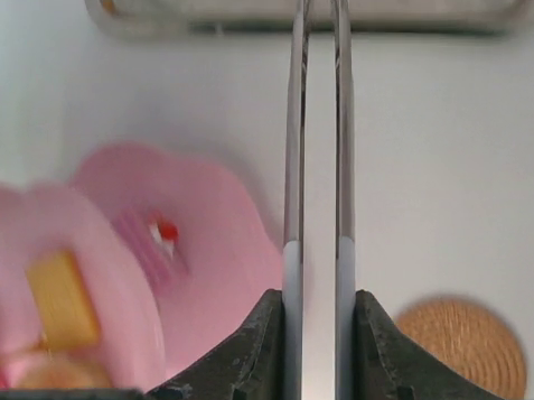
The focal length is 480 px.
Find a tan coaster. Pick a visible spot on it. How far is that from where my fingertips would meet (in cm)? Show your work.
Where the fingertips would meet: at (321, 299), depth ≈ 14.9 cm
Tan coaster: at (449, 325), depth ≈ 32.9 cm
Forward = object depth - fingertip depth = 32.9 - 14.9 = 18.0 cm
Right of the fingertips ≈ 8.5 cm
Down from the fingertips ≈ 3.8 cm
Total distance = √(forward² + right² + down²) = √(18.0² + 8.5² + 3.8²) = 20.3 cm
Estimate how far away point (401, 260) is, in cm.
33.9
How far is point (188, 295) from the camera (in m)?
0.381
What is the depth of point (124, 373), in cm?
27.4
